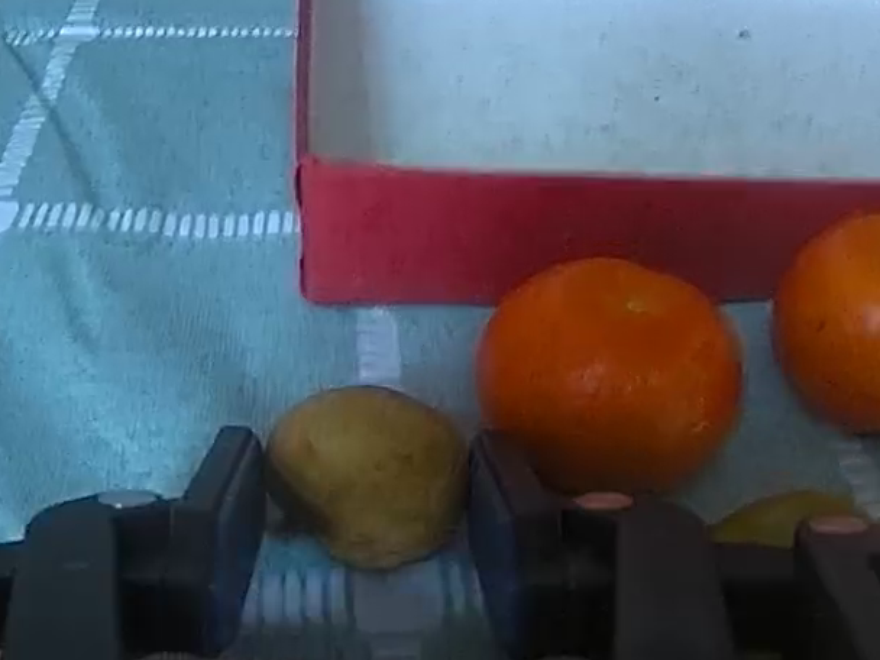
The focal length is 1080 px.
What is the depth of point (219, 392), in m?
0.197
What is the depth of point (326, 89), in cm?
29.3
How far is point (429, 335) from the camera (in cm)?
21.6
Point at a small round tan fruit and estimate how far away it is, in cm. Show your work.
Pixel: (364, 459)
Endpoints: (303, 401), (442, 540)
Apparent span = sqrt((442 - 303)**2 + (540 - 401)**2) = 197 px
True span ~ 2.8 cm
Depth = focal length * true span / apparent span = 1080 * 2.8 / 197 = 15.4 cm
